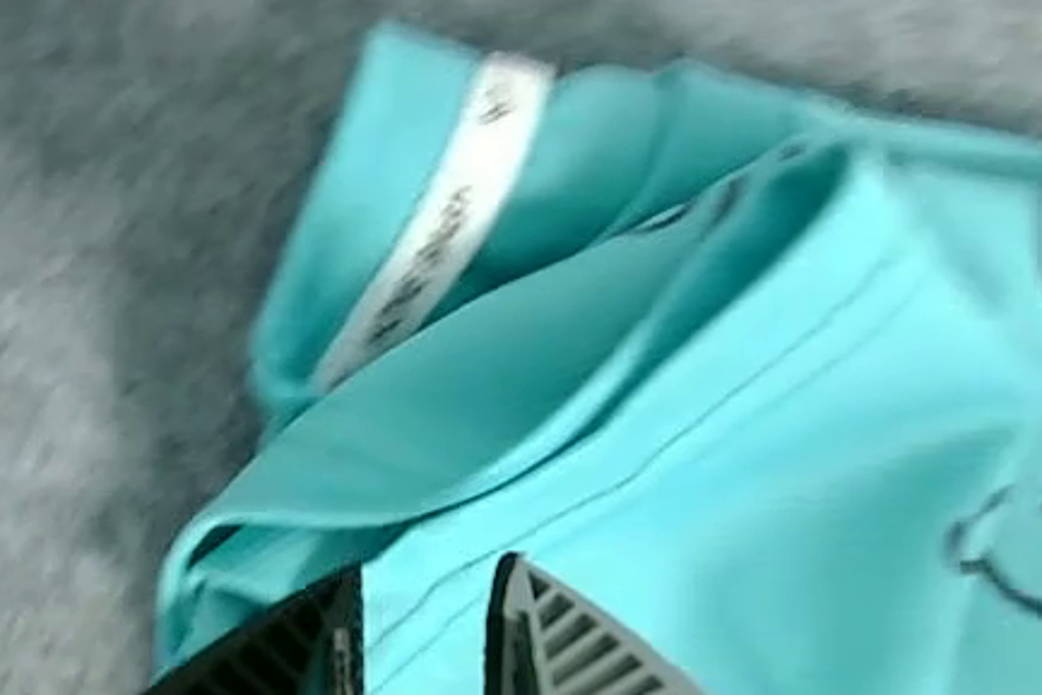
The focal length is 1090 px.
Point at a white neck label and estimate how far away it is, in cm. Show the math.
Position in the image: (439, 220)
Opposite edges: (410, 214), (478, 250)
Size in pixels = √((478 - 410)² + (250 - 214)²) = 77 px
Real size ≈ 1.1 cm
Depth = focal length × real size / size in pixels = 1090 × 1.1 / 77 = 15.6 cm
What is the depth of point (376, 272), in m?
0.158
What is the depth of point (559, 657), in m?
0.109
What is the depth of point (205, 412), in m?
0.176
